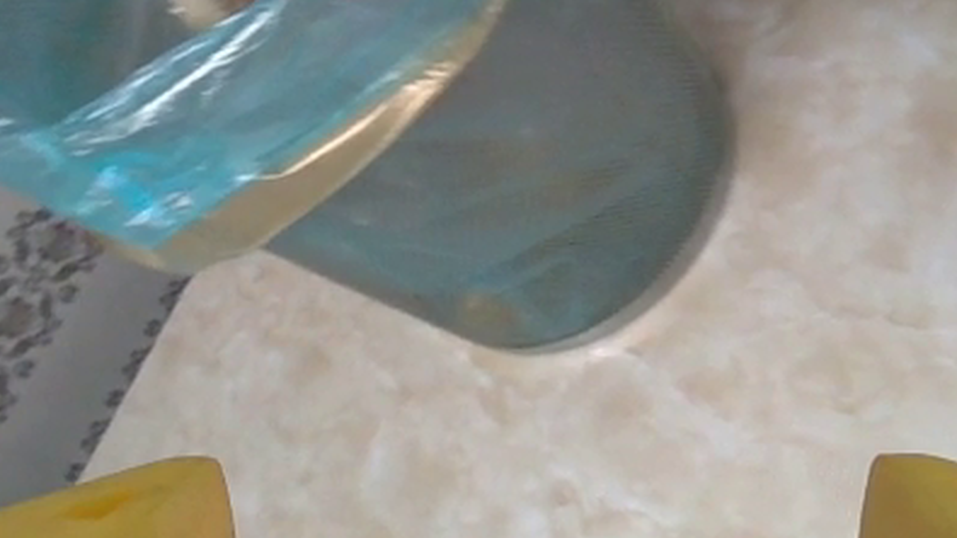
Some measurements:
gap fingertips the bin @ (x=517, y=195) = 305 millimetres
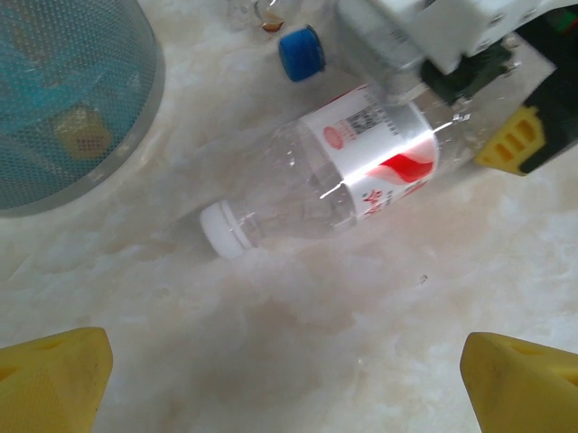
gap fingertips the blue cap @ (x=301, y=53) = 192 millimetres
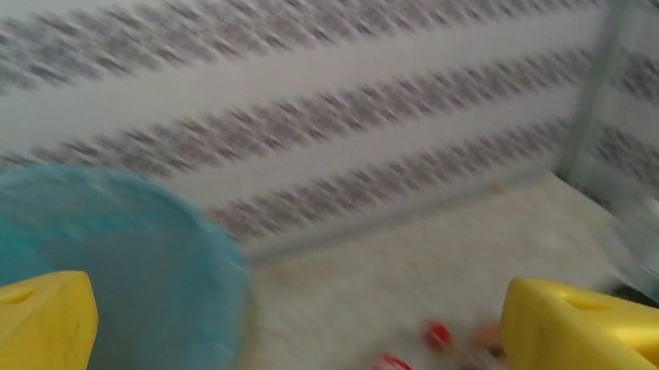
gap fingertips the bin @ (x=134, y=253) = 348 millimetres
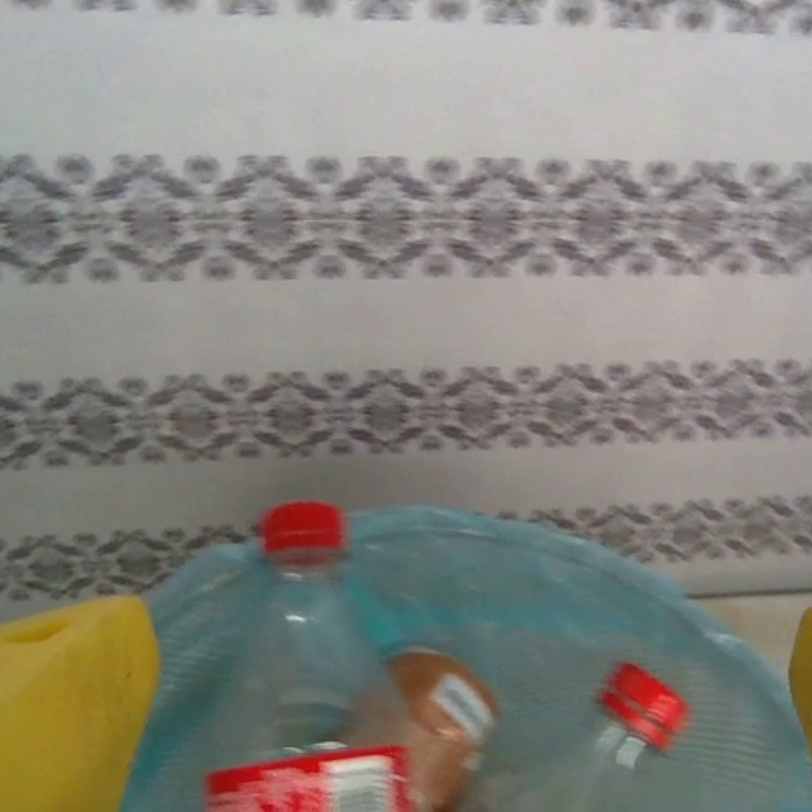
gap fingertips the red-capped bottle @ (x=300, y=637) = 178 millimetres
